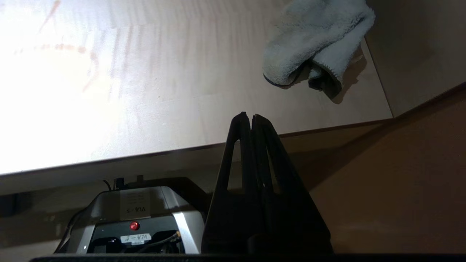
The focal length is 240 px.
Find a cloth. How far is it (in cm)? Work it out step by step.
Location: (317, 40)
Edges: (279, 22), (352, 58)
Span in the image = sqrt((352 - 279)**2 + (58 - 22)**2) = 81 px
Physical span ~ 10.1 cm
Depth = focal length * physical span / span in the image = 240 * 10.1 / 81 = 29.9 cm
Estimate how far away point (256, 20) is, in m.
0.356
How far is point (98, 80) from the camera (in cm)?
33.1
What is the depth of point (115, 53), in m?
0.343
